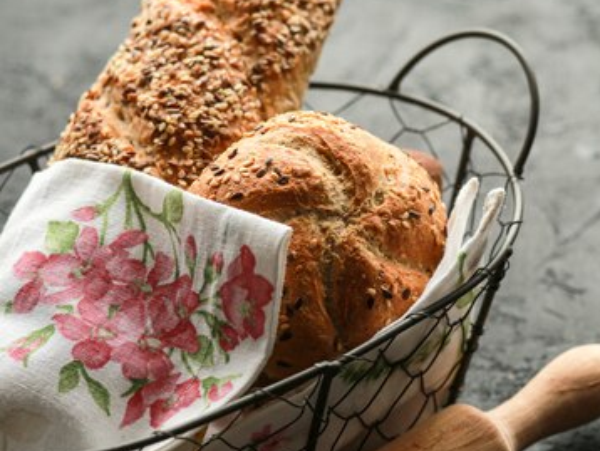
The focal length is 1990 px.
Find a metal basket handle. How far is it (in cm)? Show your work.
Pixel: (520, 61)
Endpoints: (436, 41), (538, 121)
Size in the image = sqrt((538 - 436)^2 + (121 - 41)^2) = 130 px
True size ≈ 6.3 cm
Depth = focal length * true size / size in the image = 1990 * 6.3 / 130 = 96.4 cm
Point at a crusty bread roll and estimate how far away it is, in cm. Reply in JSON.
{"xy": [210, 52], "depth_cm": 95.9}
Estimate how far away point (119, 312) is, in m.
0.856
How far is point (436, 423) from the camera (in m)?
0.937
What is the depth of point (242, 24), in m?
0.980
